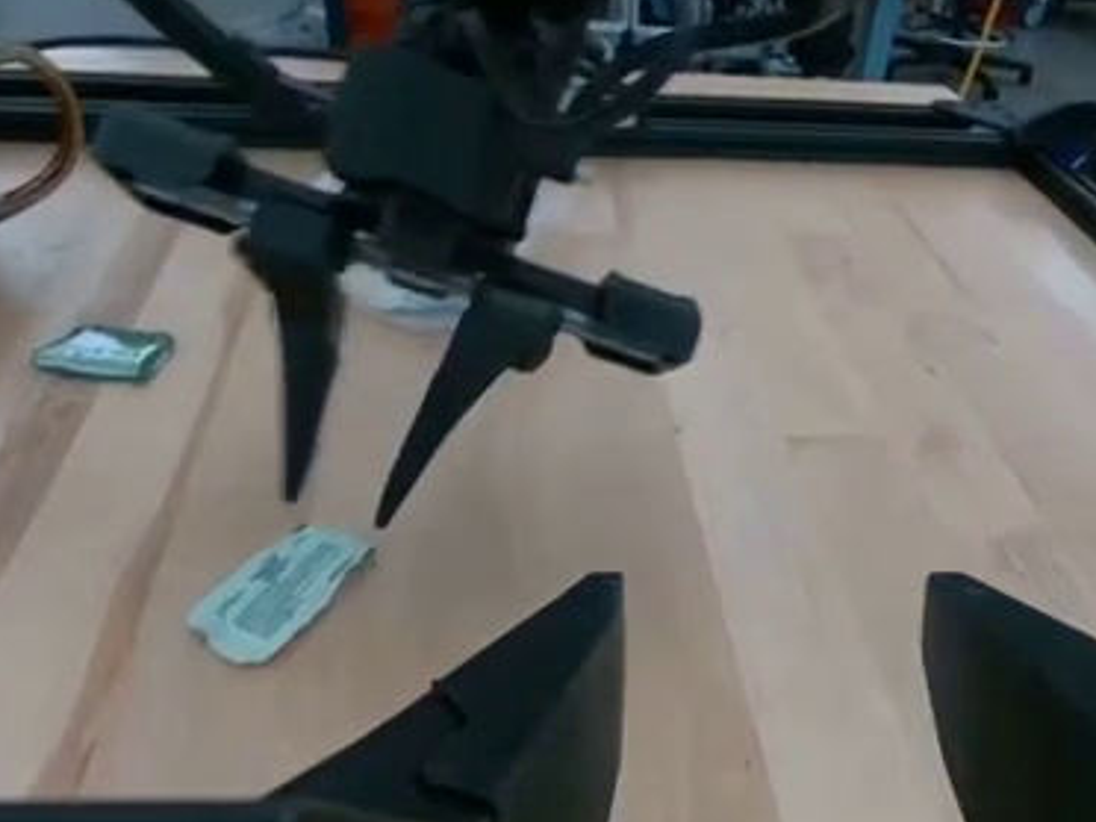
Along its longest axis, how long is the green-and-white packet at pixel (272,599)?
Based on the photo, the length of the green-and-white packet at pixel (272,599) is estimated at 5.6 cm.
